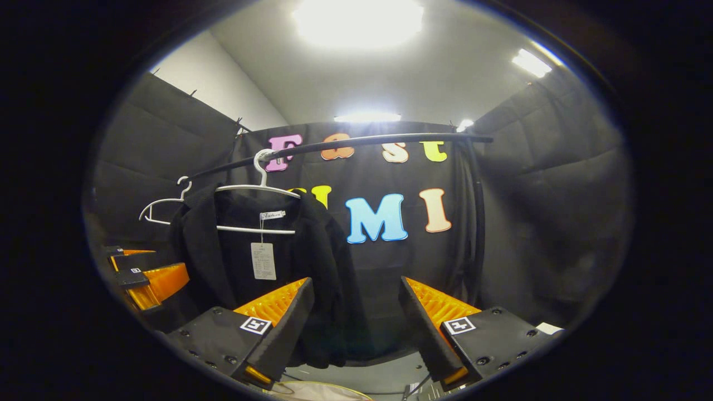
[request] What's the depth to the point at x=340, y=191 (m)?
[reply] 1.114
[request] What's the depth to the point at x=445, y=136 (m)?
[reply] 0.268
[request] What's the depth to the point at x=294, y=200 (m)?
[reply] 0.379
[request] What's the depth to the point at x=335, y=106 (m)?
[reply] 2.368
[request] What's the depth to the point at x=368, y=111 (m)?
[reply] 2.490
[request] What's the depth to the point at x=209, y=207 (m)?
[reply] 0.237
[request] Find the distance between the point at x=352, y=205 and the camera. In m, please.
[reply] 1.078
